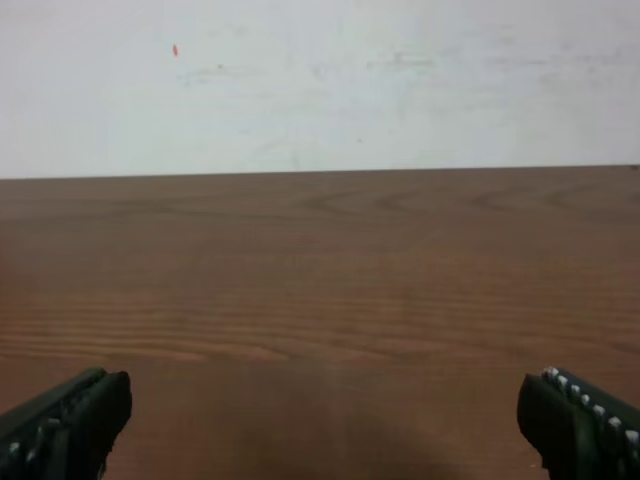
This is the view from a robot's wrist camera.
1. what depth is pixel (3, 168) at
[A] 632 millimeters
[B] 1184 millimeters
A
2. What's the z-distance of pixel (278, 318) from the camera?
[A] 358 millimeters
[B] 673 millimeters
A
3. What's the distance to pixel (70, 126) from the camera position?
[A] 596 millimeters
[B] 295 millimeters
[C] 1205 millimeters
A
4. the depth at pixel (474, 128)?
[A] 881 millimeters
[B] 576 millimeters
B
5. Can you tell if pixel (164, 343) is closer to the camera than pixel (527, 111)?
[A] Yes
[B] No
A
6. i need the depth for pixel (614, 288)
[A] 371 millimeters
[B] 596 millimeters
A
